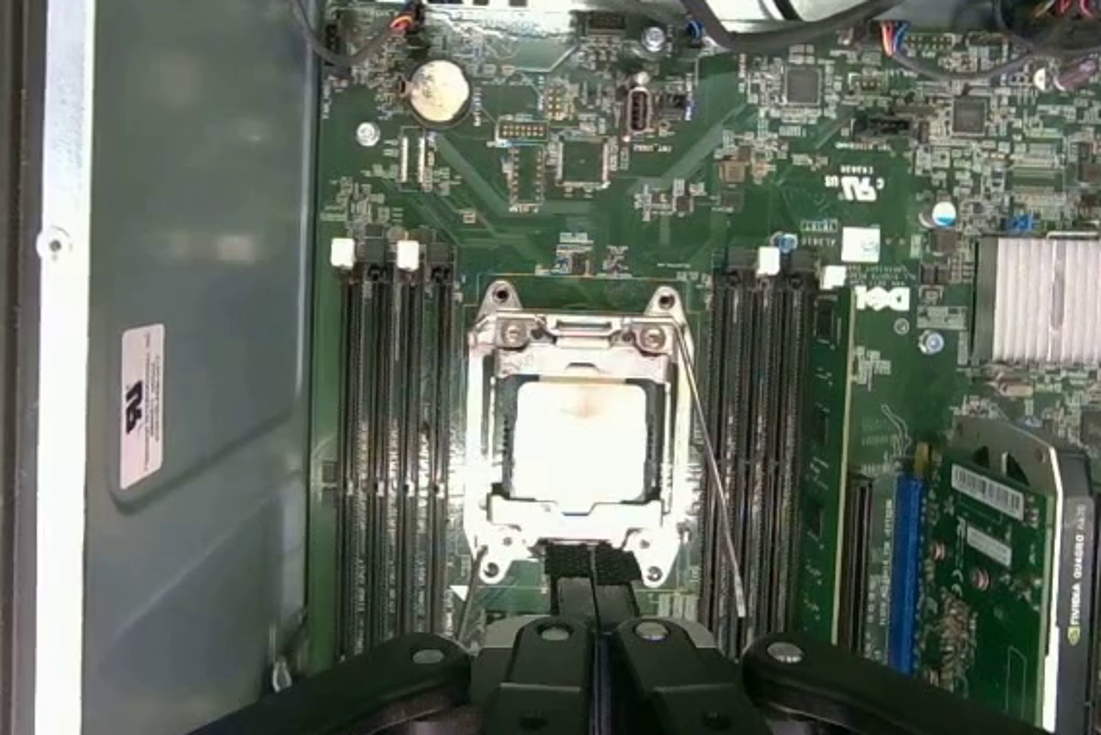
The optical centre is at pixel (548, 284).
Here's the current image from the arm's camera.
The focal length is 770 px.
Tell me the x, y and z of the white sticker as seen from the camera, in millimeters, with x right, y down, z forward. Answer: (-81, 23, 152)
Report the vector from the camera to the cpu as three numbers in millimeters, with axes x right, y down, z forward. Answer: (13, 53, 258)
